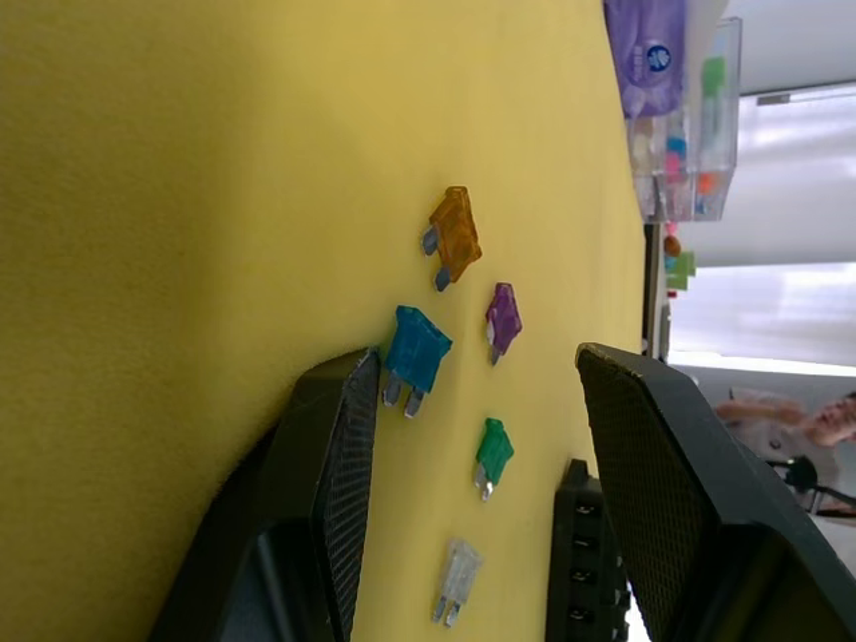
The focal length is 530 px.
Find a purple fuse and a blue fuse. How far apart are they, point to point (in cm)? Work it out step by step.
Purple fuse: pixel (503, 317), depth ≈ 15.2 cm
Blue fuse: pixel (417, 351), depth ≈ 10.4 cm
Gap in the image plane ≈ 2.5 cm
Depth gap = 15.2 − 10.4 = 4.8 cm
Distance = √(gap in the image plane² + depth gap²) = √(2.5² + 4.8²) = 5.4 cm
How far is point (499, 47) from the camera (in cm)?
14.8
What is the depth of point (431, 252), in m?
0.11
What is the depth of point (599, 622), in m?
0.23
